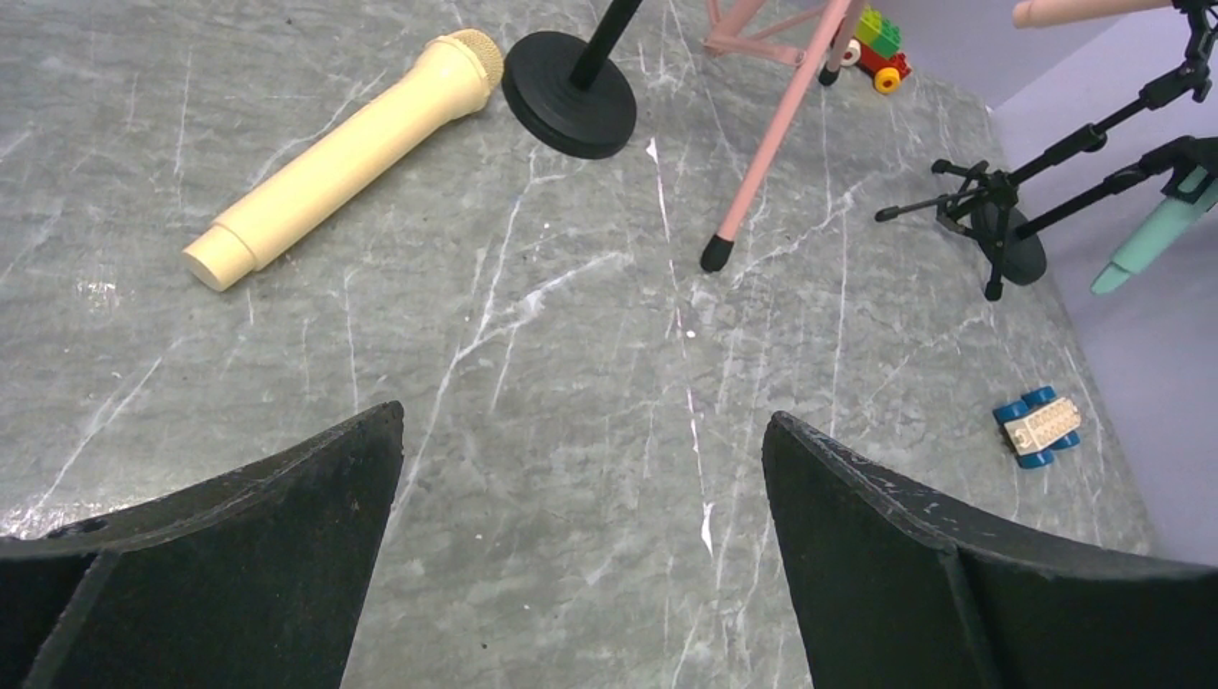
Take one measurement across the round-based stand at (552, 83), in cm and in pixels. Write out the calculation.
Physical size ~ 10.7 cm
Opposite edges: (510, 51), (628, 141)
Size in pixels = sqrt((628 - 510)**2 + (141 - 51)**2) = 148 px
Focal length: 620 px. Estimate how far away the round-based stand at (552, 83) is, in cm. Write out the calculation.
Depth = focal length * physical size / size in pixels = 620 * 10.7 / 148 = 44.8 cm
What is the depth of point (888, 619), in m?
0.083
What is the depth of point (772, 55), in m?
0.438
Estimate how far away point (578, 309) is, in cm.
41.1
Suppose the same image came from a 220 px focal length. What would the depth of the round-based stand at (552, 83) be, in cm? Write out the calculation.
Depth = focal length * physical size / size in pixels = 220 * 10.7 / 148 = 15.9 cm
